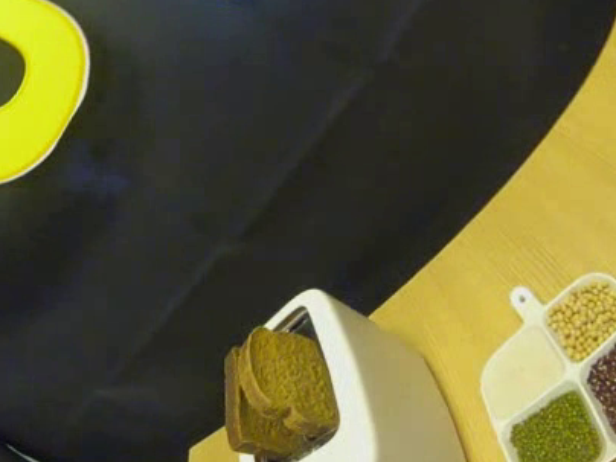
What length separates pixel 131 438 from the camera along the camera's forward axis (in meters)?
0.706

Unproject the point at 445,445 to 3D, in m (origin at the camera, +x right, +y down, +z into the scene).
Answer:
(0.140, 0.190, 0.382)

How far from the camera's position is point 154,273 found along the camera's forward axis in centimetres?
61.3

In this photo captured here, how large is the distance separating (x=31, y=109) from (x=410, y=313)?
1.724 feet

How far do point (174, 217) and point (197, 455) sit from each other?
1.537ft

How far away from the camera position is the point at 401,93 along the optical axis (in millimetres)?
568

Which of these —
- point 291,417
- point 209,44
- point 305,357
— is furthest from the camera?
point 209,44

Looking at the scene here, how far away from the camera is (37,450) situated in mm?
670

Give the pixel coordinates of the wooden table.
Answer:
(548,206)

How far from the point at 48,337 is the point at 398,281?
51.0 cm

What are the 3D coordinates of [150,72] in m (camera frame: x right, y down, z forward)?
(-0.159, -0.207, 0.515)

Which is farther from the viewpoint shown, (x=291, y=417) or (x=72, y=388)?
(x=72, y=388)

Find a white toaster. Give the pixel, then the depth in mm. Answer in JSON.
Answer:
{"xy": [372, 450], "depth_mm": 295}

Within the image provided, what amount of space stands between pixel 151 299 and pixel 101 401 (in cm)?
22.4

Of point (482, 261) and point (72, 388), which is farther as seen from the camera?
point (72, 388)

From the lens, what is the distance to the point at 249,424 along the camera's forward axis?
0.353 meters

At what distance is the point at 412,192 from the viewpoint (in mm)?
629

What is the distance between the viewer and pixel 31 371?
618 mm

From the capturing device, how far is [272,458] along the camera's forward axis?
1.148ft
